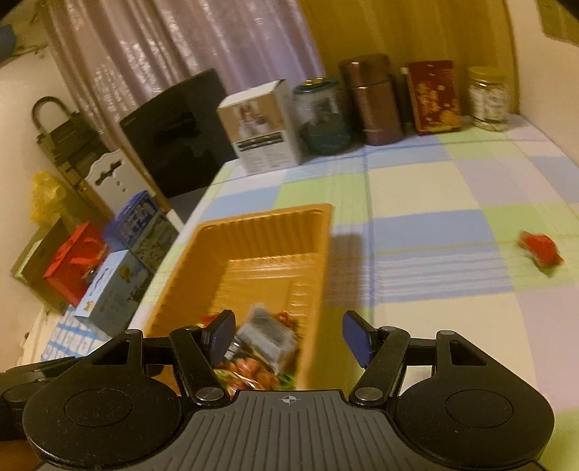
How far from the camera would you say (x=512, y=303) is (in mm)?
213

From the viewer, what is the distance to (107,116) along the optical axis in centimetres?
151.7

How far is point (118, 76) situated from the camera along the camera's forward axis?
1.261 meters

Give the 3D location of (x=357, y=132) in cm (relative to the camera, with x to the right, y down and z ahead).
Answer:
(15.6, -26.7, 56.0)

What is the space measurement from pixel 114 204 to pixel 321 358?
1.339 metres

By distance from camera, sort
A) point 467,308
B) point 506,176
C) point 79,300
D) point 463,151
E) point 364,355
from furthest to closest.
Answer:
1. point 79,300
2. point 463,151
3. point 506,176
4. point 467,308
5. point 364,355

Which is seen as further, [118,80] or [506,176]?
[118,80]

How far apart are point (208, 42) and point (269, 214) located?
143.5 centimetres

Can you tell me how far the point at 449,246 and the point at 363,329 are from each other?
26.8cm

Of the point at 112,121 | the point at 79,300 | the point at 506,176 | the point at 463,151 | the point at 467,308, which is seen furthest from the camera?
the point at 112,121

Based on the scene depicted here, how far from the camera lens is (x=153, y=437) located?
0.129 feet

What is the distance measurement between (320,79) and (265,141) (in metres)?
0.186

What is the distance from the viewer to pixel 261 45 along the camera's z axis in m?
1.144

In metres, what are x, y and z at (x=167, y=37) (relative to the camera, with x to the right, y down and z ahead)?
(-0.703, -1.228, 1.085)

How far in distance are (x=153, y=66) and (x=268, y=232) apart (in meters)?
1.588

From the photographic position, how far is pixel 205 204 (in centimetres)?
60.6

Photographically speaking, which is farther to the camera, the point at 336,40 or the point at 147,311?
the point at 336,40

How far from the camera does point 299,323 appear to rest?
0.306 meters

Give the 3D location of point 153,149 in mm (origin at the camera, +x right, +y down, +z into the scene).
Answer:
(-482, -359, 829)

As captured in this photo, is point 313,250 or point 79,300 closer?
point 313,250

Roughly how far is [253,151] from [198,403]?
58.4cm

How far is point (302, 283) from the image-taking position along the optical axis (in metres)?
0.348

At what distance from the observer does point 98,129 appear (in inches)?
64.02
